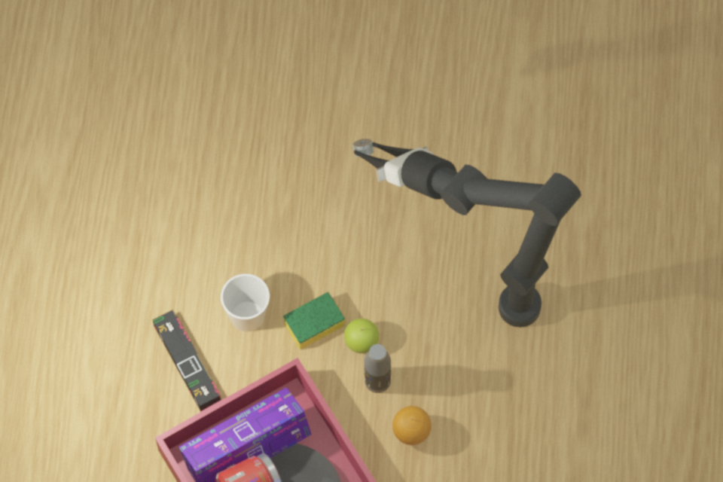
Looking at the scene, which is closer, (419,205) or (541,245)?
(541,245)

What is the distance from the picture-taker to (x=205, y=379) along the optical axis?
484.4cm

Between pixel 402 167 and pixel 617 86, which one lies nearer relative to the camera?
pixel 402 167

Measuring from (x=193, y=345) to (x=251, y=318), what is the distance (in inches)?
5.83

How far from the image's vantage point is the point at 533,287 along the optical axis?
479.9cm

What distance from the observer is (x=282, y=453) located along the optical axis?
4.807 metres

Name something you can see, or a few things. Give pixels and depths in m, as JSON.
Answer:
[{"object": "gear", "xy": [364, 146], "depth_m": 4.817}, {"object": "cup", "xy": [245, 301], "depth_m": 4.939}]

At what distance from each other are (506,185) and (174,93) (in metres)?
0.904

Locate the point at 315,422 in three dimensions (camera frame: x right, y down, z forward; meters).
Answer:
(-0.084, 0.335, 4.846)

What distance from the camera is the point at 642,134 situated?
199.75 inches

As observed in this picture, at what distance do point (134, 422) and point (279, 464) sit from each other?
283 mm

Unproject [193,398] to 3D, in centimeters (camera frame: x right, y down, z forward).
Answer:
(-31.1, 29.0, 486.4)

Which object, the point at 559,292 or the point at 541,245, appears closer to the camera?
the point at 541,245

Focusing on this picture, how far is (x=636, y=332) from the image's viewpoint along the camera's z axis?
16.124 feet

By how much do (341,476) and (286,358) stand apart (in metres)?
0.254

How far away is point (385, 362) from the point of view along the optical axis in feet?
15.629

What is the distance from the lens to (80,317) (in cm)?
493.4

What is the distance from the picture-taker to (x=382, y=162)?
472.8 cm
